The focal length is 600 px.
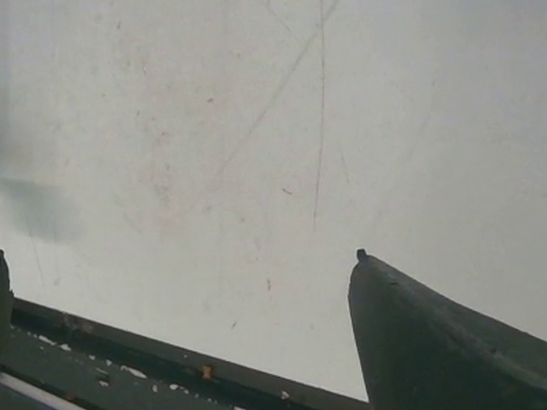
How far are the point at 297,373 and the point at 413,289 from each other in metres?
0.262

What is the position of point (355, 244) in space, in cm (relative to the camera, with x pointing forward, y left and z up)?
(34.0, -4.3, -2.2)

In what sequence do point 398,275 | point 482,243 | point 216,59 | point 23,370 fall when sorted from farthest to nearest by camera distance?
point 23,370
point 216,59
point 482,243
point 398,275

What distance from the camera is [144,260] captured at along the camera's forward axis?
418 mm

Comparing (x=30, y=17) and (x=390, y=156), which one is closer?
(x=390, y=156)

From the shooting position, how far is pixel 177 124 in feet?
1.278

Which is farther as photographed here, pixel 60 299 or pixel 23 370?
pixel 23 370

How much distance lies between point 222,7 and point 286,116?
0.079m

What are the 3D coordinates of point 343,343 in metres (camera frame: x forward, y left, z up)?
(0.352, -0.038, -0.079)

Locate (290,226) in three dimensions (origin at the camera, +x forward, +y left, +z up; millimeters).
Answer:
(358, -9, -13)

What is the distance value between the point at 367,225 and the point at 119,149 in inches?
7.31

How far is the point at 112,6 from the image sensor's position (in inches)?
15.91

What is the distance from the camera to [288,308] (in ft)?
1.202

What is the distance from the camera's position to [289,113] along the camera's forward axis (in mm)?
350

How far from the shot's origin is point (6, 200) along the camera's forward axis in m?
0.489

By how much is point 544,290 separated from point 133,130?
26.4 cm

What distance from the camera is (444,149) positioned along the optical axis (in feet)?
1.020

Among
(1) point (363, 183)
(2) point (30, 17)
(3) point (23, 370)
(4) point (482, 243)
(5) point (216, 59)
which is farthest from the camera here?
(3) point (23, 370)

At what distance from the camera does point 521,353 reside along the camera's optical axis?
0.300 ft

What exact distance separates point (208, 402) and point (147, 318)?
0.072 metres

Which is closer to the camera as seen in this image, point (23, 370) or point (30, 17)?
point (30, 17)

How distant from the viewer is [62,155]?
448 mm

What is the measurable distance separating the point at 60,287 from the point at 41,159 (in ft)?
0.342
